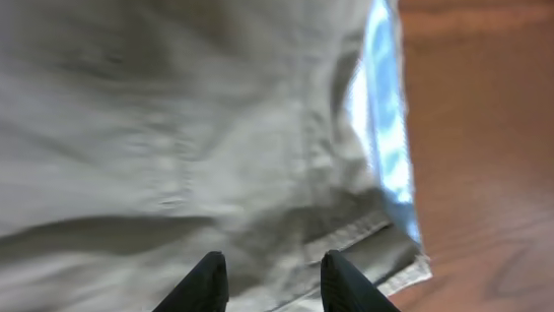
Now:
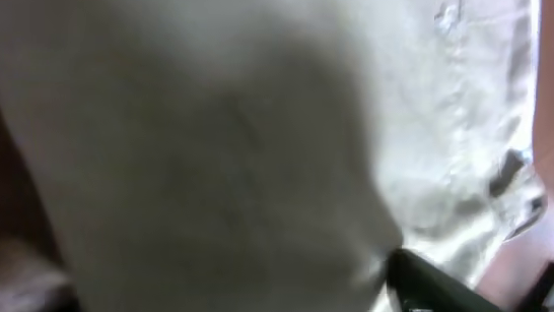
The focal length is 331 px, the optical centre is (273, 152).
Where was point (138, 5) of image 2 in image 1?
out of view
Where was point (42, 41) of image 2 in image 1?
out of view
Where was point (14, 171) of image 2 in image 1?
out of view
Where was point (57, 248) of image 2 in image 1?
out of view
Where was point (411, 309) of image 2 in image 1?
on the gripper
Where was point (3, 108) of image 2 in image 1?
out of view
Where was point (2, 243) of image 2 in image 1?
out of view
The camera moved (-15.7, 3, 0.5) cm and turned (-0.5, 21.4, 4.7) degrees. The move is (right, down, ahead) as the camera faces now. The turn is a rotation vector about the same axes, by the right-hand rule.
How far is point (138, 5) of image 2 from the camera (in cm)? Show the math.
Match in image 1: out of view, so can't triangulate
Estimated depth: about 8.2 cm
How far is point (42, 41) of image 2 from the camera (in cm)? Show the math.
Match in image 1: out of view, so can't triangulate
Estimated depth: about 7.2 cm
